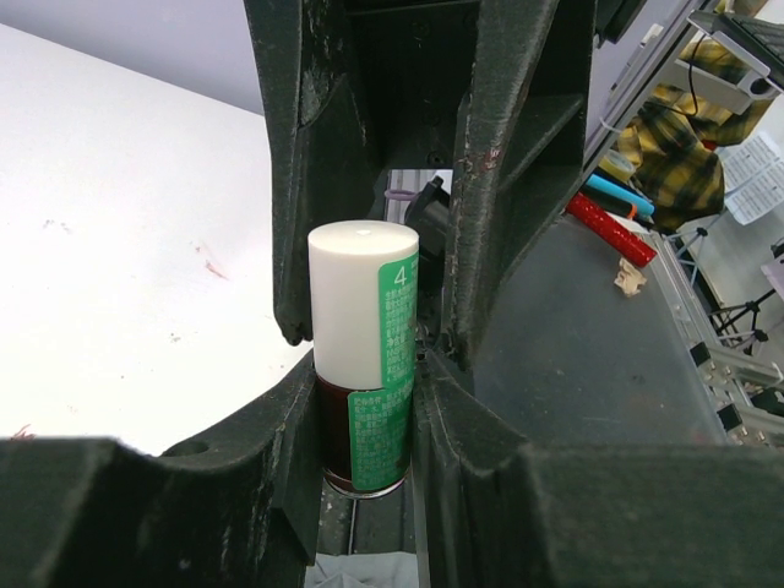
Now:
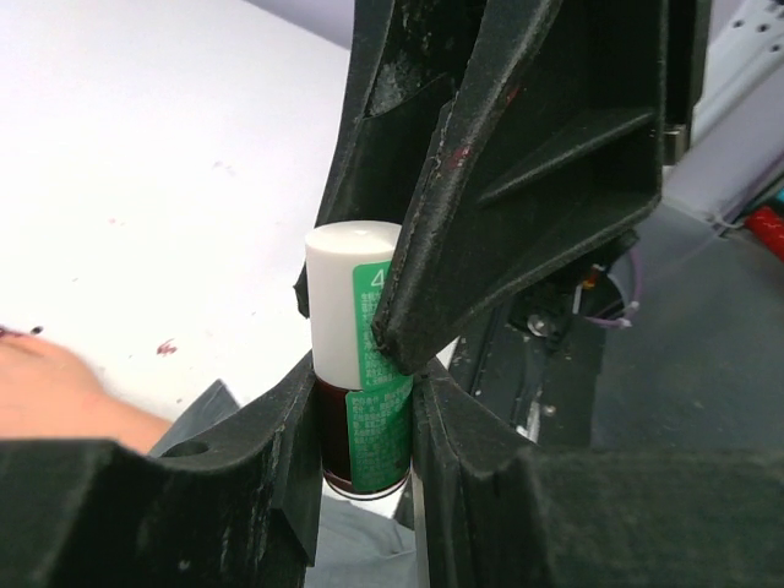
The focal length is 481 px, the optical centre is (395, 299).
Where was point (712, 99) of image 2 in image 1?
hidden
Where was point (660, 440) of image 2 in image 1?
[535, 410]
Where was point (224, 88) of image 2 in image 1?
[43, 138]
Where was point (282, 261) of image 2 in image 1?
[145, 315]
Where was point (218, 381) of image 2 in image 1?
hidden
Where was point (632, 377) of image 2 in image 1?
[502, 360]
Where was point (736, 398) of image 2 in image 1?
[587, 359]
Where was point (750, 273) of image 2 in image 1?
[579, 251]
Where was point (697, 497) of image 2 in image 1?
on the gripper
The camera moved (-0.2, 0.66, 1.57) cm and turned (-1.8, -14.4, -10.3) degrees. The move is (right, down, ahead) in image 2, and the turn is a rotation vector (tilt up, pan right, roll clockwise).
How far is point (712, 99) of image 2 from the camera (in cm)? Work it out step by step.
Match in image 1: hidden, so can't triangulate
Estimated depth ≈ 40.0 cm
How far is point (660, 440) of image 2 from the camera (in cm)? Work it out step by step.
Match in image 1: (535, 410)
Lens distortion: small
With the camera's turn undone = (535, 410) rotated by (1.8, 14.4, 10.3) degrees = (653, 442)
Parallax in x = 653 − 660 = -7 px, too small to triangulate
Estimated depth ≈ 49.3 cm
